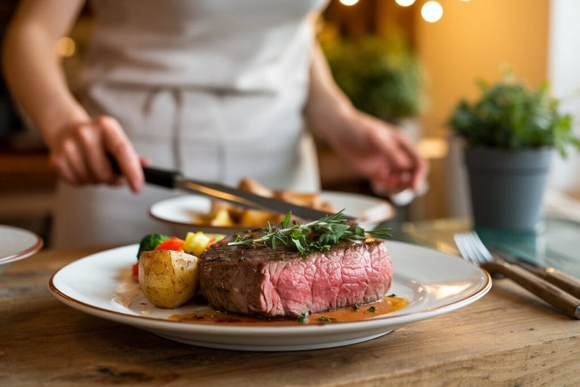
End to end, the fresh herb garnish at (310, 234) spans about 112 mm.
The length of the background plate at (201, 207) is about 239 mm.
Between the table knife at (226, 192) and the fresh herb garnish at (310, 234), the one closer to the camera is the fresh herb garnish.
